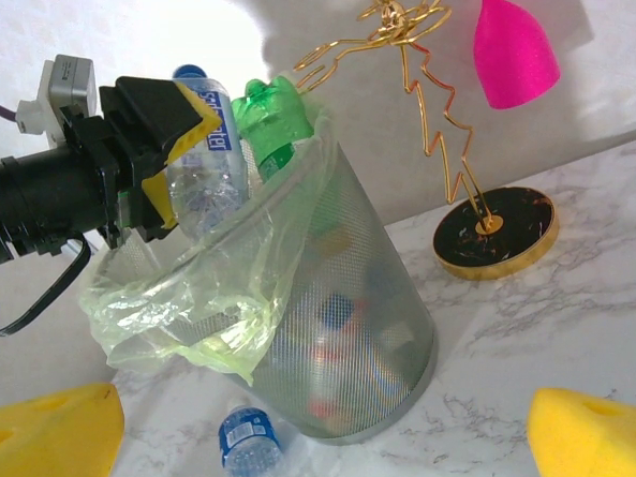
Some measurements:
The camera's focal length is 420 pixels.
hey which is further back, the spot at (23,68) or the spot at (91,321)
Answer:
the spot at (23,68)
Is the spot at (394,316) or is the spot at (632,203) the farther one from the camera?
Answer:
the spot at (632,203)
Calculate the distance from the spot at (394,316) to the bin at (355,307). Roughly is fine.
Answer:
6 centimeters
